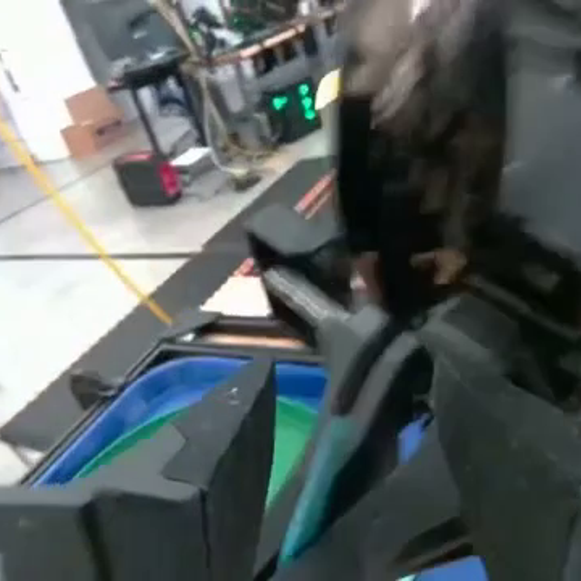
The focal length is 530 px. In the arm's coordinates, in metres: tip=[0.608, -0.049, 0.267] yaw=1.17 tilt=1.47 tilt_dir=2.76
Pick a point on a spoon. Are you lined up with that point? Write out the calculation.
Spoon: at (330, 468)
Where the gripper would land, going straight down: (390, 523)
Offset right in the picture ≈ -0.012 m
Offset up in the picture ≈ 0.008 m
Picture right, in the arm's axes = (cos(yaw), sin(yaw)) = (cos(1.17), sin(1.17)) = (0.390, 0.921)
Picture up, in the arm's axes = (-sin(yaw), cos(yaw)) = (-0.921, 0.390)
Move = offset right · picture right + offset up · picture up = -0.012 · (0.390, 0.921) + 0.008 · (-0.921, 0.390) = (-0.012, -0.008) m
New position = tip + move = (0.608, -0.049) + (-0.012, -0.008) = (0.596, -0.057) m
Distance to move = √((-0.012)² + (-0.008)²) = 0.014 m
Lined up (within 0.02 m)? 0.014 < 0.02, so yes
